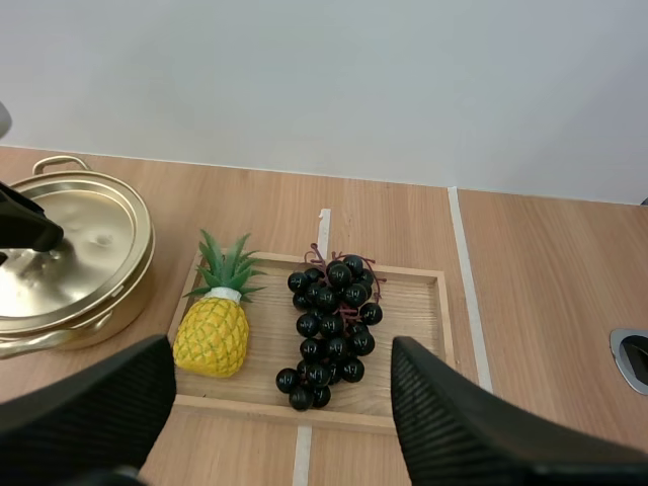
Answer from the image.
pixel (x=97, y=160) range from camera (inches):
20.3
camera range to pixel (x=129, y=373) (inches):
3.6
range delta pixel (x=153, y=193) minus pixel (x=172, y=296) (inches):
3.3
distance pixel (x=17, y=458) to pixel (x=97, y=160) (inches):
21.4
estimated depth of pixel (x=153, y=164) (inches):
20.4
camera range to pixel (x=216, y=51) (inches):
15.5
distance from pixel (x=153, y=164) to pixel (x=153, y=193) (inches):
2.1
